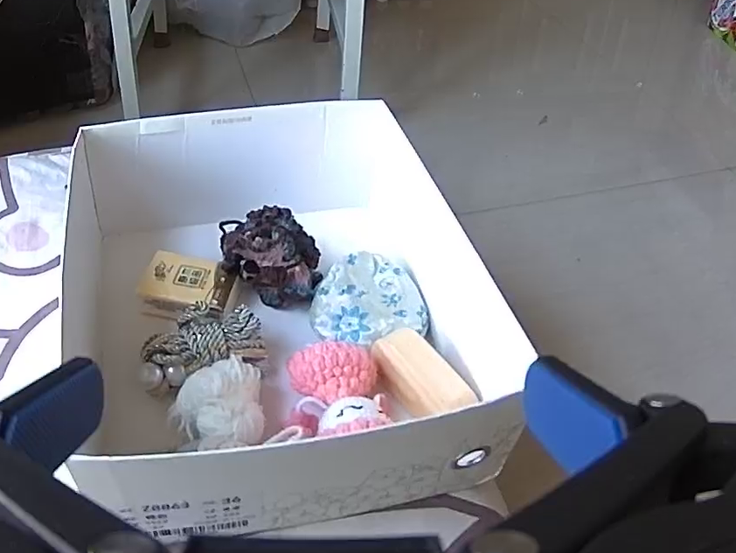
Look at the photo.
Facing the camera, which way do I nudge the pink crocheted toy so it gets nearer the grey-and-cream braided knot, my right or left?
right
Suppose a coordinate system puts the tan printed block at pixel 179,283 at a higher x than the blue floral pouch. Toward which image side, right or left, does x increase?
left
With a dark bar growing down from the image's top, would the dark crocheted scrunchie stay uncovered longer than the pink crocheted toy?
no
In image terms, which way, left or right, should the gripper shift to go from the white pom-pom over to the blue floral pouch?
right
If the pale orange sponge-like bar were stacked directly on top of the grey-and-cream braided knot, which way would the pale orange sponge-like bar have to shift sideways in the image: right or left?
left
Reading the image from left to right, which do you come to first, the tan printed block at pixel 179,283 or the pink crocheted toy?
the tan printed block
